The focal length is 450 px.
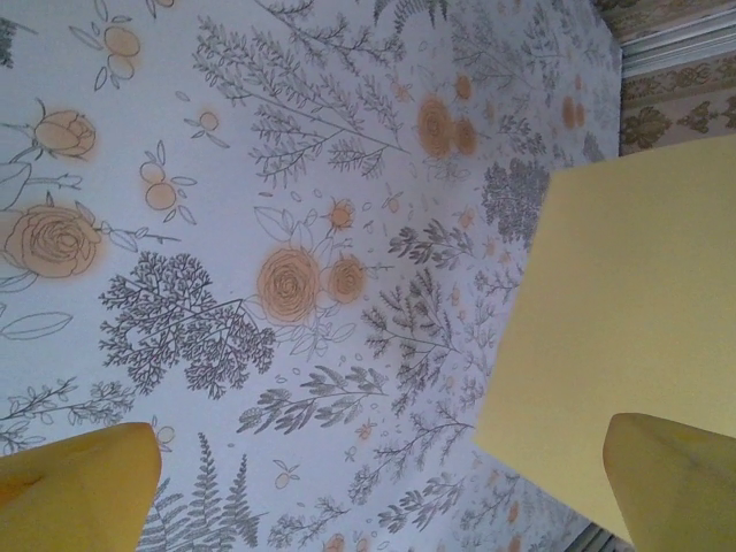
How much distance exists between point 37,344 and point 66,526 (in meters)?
0.12

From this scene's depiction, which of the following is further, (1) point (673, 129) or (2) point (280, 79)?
(1) point (673, 129)

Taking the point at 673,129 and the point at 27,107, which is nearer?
the point at 27,107

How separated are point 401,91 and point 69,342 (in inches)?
9.58

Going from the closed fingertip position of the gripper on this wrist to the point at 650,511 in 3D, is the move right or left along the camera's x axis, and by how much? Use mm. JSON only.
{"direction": "right", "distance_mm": 48}

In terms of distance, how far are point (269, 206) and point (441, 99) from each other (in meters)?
0.18

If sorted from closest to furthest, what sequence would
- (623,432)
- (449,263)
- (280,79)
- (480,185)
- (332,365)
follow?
(623,432)
(280,79)
(332,365)
(449,263)
(480,185)

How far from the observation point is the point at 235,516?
0.22m

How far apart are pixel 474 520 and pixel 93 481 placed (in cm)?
38.1

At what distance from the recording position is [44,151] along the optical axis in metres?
0.16

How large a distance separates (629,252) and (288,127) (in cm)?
18.7

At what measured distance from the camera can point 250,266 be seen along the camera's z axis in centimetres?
22.1

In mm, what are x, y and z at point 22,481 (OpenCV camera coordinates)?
(-56, 33, 72)

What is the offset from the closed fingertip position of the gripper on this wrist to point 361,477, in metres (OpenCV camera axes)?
(-0.008, 0.093, 0.188)

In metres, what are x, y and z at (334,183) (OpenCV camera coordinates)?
(-0.022, -0.054, 0.260)

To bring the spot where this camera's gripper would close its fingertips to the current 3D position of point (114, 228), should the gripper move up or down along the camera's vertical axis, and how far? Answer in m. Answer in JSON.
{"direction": "up", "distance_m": 0.054}

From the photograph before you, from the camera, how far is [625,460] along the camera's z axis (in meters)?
0.09

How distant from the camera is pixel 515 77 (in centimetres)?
42.6

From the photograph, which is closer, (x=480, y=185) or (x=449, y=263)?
(x=449, y=263)

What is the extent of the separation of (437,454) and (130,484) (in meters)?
0.29

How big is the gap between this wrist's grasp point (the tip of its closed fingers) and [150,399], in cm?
13.4

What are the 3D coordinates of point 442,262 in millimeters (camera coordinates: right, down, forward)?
(53, -11, 342)

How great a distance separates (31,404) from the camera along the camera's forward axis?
15.7 centimetres

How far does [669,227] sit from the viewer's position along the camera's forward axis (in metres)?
0.21

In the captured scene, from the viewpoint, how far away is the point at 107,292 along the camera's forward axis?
174 millimetres

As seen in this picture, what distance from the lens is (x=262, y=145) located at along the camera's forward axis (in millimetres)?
225

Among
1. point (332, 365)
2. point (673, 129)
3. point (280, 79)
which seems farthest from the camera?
point (673, 129)
